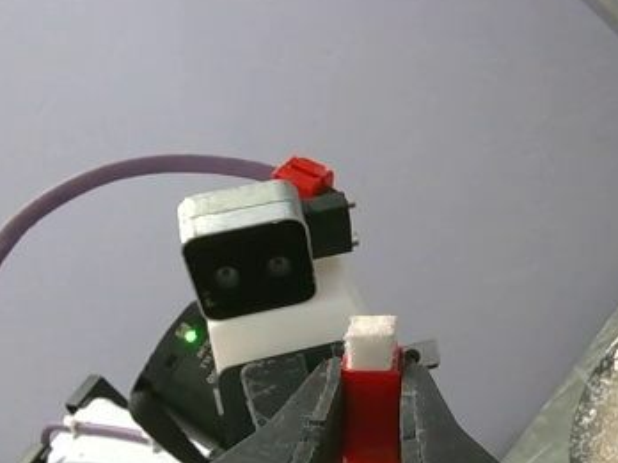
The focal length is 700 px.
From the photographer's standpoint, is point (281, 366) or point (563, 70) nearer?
point (281, 366)

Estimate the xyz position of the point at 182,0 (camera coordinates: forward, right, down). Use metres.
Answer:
(0.754, -0.126, -0.233)

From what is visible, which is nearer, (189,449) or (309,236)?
(309,236)

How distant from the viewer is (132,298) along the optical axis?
2.494 feet

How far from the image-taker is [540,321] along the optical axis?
2.515 ft

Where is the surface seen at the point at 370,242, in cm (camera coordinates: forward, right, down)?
(76.2, 6.8, 1.2)

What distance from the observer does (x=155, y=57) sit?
755 millimetres

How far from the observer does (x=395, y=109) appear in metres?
0.759

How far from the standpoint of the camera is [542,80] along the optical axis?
76.1 cm

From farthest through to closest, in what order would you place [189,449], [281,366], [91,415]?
[91,415]
[189,449]
[281,366]

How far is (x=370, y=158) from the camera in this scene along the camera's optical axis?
76.0 cm

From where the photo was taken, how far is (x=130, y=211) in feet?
2.487

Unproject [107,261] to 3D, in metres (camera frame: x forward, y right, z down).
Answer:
(0.759, -0.208, 0.033)

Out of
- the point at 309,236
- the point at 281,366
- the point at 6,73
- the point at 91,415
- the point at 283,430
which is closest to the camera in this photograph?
the point at 283,430

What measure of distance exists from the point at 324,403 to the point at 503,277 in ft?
2.246

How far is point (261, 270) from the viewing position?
242 millimetres

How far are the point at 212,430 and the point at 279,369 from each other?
0.093m

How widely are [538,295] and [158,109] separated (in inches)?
17.99

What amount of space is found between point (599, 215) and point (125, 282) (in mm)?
526

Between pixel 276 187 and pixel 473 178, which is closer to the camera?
pixel 276 187

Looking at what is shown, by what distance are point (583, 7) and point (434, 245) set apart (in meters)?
0.310

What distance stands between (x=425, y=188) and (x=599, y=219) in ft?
0.671

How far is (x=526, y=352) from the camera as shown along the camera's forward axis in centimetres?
76.7
